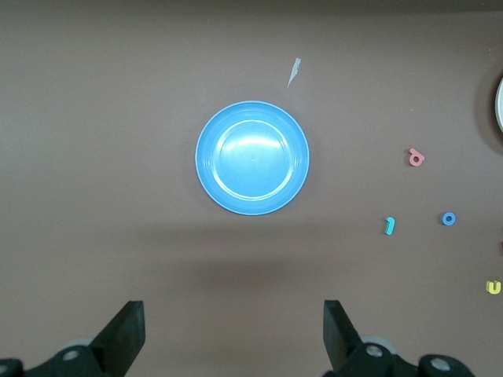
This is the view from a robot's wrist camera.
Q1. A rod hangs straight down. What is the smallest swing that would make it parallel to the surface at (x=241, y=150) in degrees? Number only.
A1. 88

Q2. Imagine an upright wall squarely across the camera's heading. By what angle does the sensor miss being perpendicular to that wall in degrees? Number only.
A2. 4

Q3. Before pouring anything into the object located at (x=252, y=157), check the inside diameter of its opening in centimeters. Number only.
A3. 18

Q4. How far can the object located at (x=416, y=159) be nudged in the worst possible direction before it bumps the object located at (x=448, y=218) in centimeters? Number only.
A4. 11

